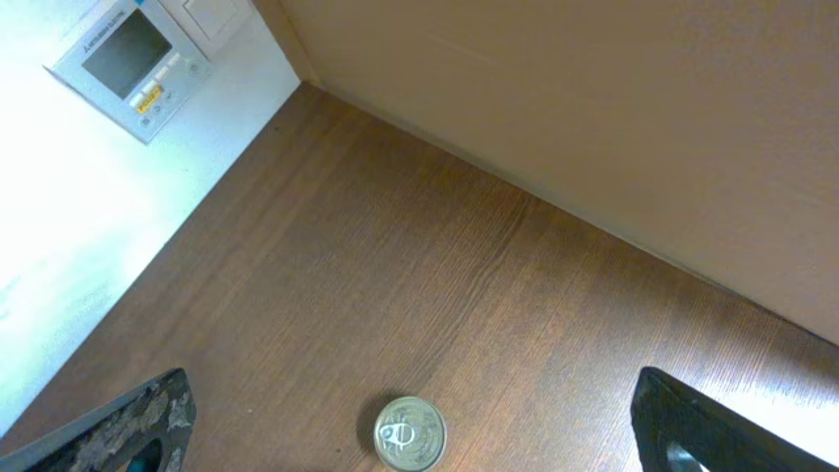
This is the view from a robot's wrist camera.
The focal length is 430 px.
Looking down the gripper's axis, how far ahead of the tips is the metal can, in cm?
25

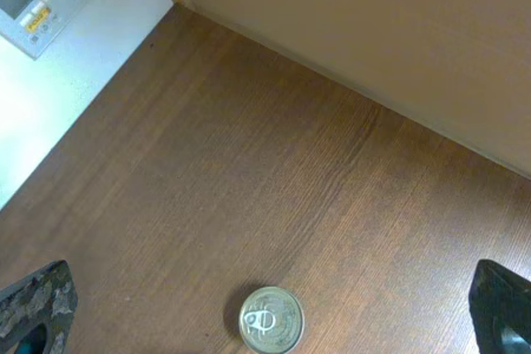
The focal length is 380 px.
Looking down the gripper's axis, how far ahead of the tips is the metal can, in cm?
25

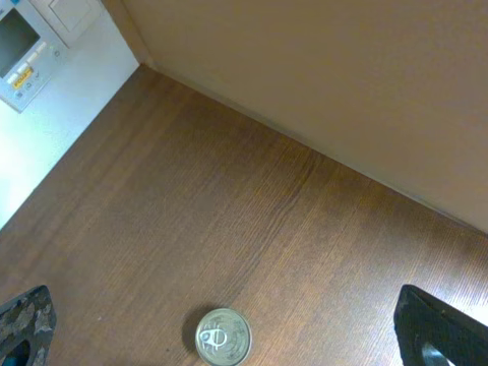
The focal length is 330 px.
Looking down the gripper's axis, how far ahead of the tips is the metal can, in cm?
25

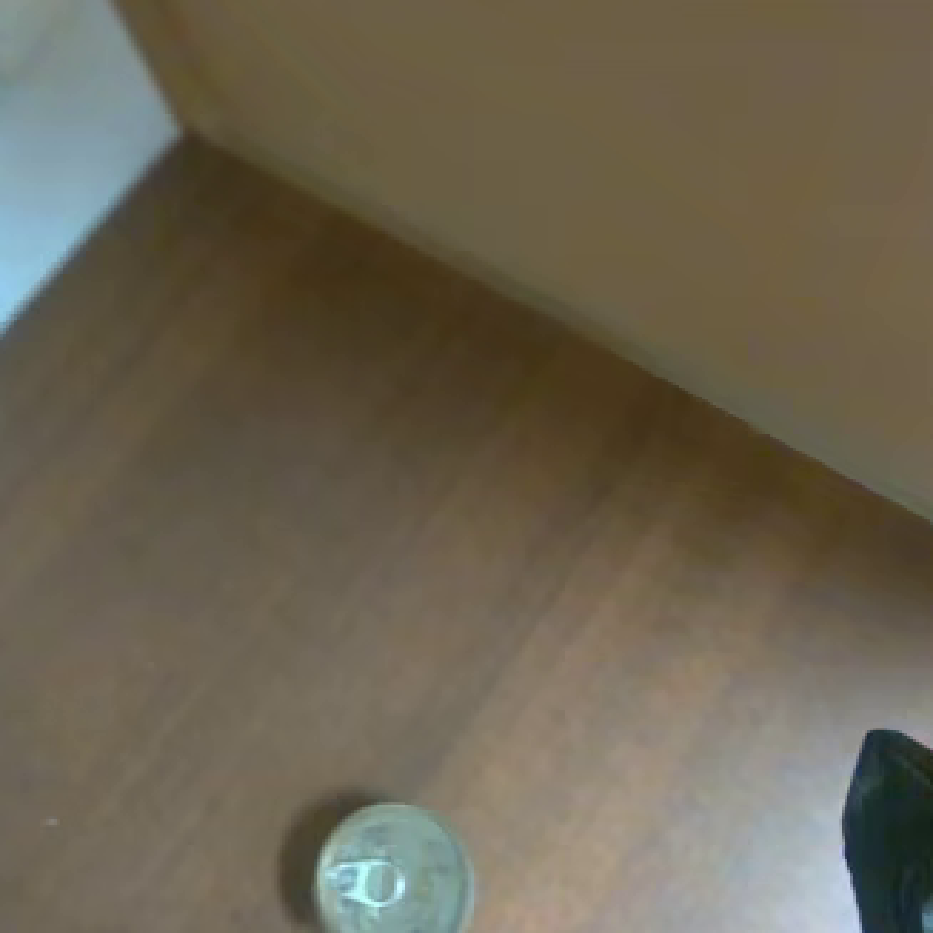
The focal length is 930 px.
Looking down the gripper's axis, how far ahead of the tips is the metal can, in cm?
25

